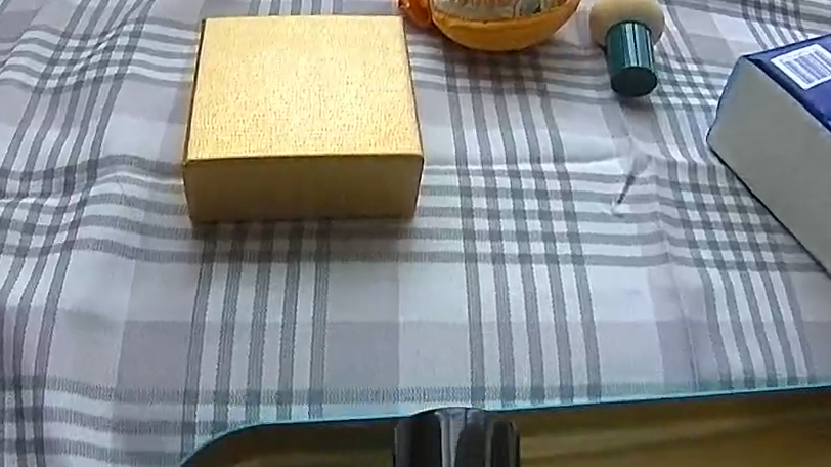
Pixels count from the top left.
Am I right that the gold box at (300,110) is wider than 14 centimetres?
No.

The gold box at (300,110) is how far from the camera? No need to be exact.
Somewhere near 11 inches.

